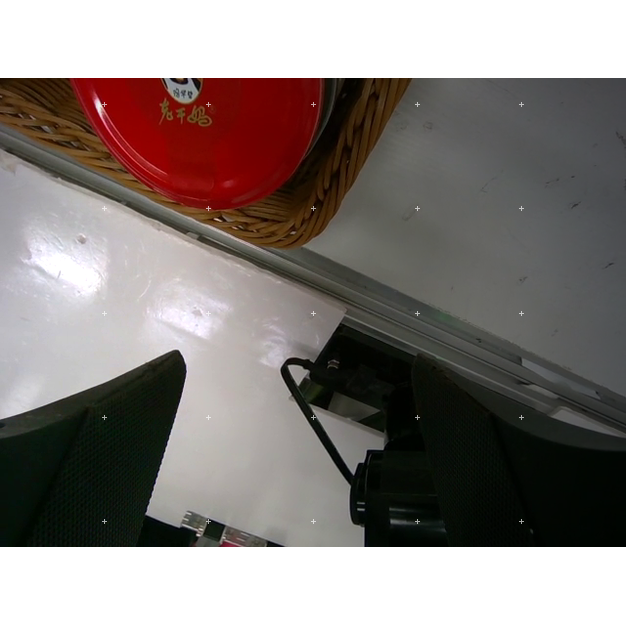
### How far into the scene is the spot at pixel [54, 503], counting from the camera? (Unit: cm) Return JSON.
{"value_cm": 7.7}

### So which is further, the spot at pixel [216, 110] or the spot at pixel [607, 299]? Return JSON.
{"value": "spot at pixel [607, 299]"}

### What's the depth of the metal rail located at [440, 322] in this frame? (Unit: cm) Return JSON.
{"value_cm": 30.6}

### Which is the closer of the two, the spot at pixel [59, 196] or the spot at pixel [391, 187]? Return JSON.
{"value": "spot at pixel [391, 187]"}

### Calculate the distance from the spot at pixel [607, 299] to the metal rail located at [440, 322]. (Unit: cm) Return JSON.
{"value_cm": 11.1}

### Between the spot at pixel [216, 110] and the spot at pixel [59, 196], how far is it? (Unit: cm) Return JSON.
{"value_cm": 25.9}

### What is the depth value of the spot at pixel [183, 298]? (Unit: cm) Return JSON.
{"value_cm": 32.5}

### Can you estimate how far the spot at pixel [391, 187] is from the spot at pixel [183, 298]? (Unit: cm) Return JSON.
{"value_cm": 19.3}

